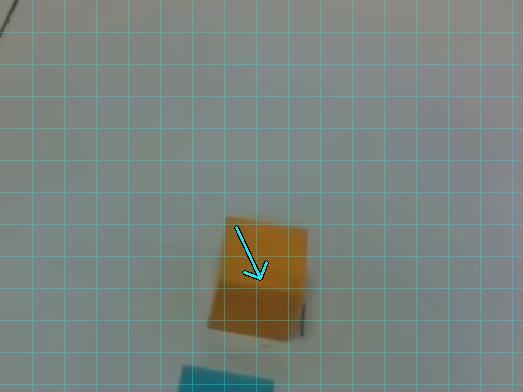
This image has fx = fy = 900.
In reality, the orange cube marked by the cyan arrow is four centimetres wide.
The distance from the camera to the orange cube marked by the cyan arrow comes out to forty-one centimetres.
